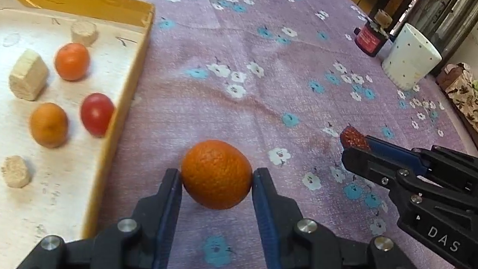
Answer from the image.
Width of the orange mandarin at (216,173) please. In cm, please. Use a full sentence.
The span of the orange mandarin at (216,173) from edge to edge is 3.4 cm.

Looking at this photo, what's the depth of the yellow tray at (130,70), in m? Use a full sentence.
The range from the camera to the yellow tray at (130,70) is 0.192 m.

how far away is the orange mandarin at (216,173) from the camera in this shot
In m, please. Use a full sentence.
The orange mandarin at (216,173) appears at a camera distance of 0.111 m.

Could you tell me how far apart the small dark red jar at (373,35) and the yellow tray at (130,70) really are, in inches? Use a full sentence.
The Euclidean distance from the small dark red jar at (373,35) to the yellow tray at (130,70) measures 18.0 in.

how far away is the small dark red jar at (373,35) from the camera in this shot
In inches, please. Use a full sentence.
In this image, the depth of the small dark red jar at (373,35) is roughly 17.0 in.

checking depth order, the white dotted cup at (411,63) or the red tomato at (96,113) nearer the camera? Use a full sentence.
Between the white dotted cup at (411,63) and the red tomato at (96,113), the one that comes first in depth is the red tomato.

